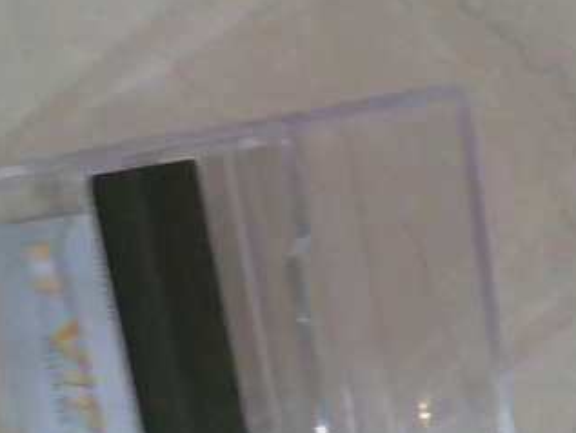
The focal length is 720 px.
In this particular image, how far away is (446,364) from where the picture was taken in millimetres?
204

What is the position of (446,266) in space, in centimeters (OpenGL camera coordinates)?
(4.4, -1.4, -20.2)

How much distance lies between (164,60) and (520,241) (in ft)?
0.362

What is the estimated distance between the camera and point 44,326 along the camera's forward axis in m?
0.165

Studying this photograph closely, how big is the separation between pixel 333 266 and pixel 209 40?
69mm

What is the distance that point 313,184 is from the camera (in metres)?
0.195

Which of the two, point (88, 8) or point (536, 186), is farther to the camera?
point (536, 186)

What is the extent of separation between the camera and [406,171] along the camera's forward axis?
0.198 meters

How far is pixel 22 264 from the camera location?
0.607 feet

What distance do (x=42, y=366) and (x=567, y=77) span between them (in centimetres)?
16.5

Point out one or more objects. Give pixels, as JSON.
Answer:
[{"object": "clear plastic box", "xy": [473, 290]}, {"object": "dark card", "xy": [175, 362]}]

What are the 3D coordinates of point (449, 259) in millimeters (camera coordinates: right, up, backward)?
(45, -12, -202)

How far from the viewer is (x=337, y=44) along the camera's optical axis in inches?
7.60

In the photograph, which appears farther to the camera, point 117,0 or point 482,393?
point 482,393

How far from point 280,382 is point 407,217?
58 mm

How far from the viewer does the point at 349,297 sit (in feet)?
0.650

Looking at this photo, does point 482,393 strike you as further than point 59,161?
Yes

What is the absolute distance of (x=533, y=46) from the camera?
0.201 meters
